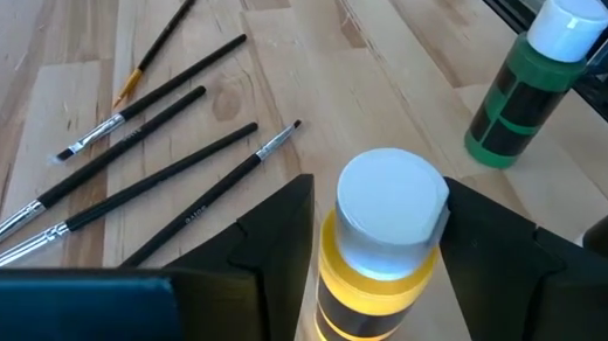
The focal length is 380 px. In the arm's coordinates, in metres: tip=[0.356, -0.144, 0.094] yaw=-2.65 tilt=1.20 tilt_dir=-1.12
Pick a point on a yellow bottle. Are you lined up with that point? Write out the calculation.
Yellow bottle: at (382, 242)
Spot straight below the gripper: (376, 199)
Offset right in the image ≈ -0.003 m
Offset up in the image ≈ -0.025 m
Image right, in the arm's axes = (cos(yaw), sin(yaw)) = (cos(-2.65), sin(-2.65)) = (-0.882, -0.472)
Image up, in the arm's axes = (-sin(yaw), cos(yaw)) = (0.472, -0.882)
Move = offset right × image right + offset up × image up = -0.003 × (-0.882, -0.472) + (-0.025) × (0.472, -0.882) = (-0.009, 0.023) m
New position = tip + move = (0.356, -0.144) + (-0.009, 0.023) = (0.347, -0.121) m
Length of the move = √((-0.009)² + 0.023²) = 0.025 m
Lined up (within 0.02 m)? 0.025 ≥ 0.02, so no
